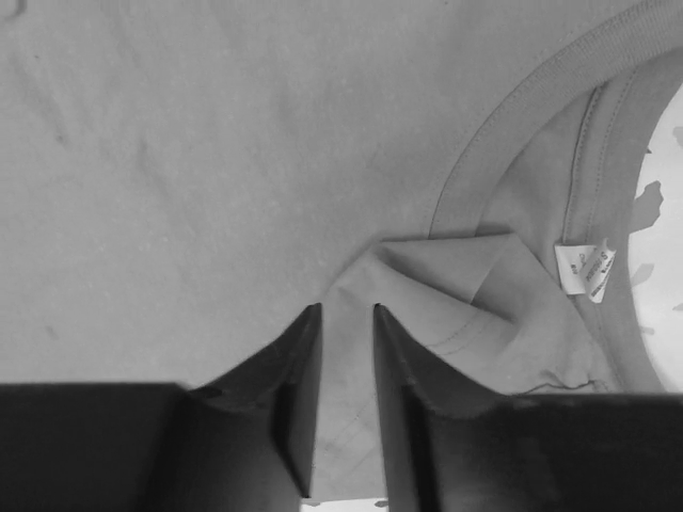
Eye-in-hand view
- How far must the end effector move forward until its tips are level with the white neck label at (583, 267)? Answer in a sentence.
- That'd be 0.036m.
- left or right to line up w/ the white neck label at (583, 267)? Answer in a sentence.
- It's right for the white neck label at (583, 267).
